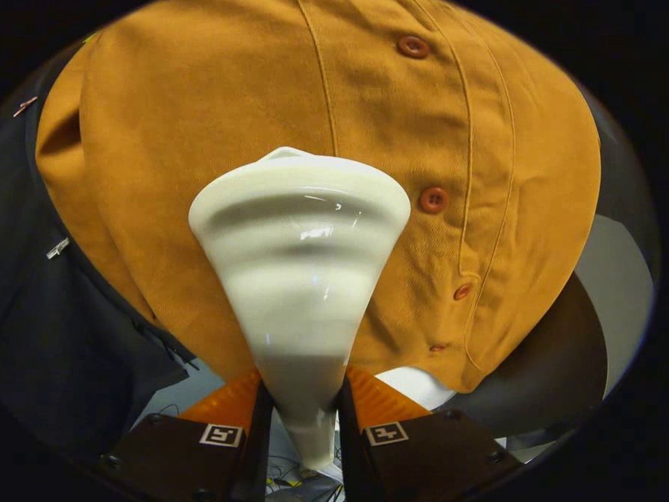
Q1. camera to point <447, 280> distance pls
(A) 26.2 cm
(B) 14.0 cm
A1. (B) 14.0 cm

Q2. At what distance from the camera does point <221, 394> appear?
(A) 16.3 cm
(B) 8.8 cm
A2. (B) 8.8 cm

Q3. Distance from camera to point <223, 402>: does it exceed 4 cm?
(A) Yes
(B) No
A3. (A) Yes

Q4. Find the distance between point <145, 227> and the camera.
(A) 22.2 cm
(B) 10.1 cm
A4. (B) 10.1 cm

Q5. Let me know the depth of point <206, 130>.
(A) 25.6 cm
(B) 4.6 cm
(C) 14.5 cm
(D) 8.2 cm
A5. (D) 8.2 cm

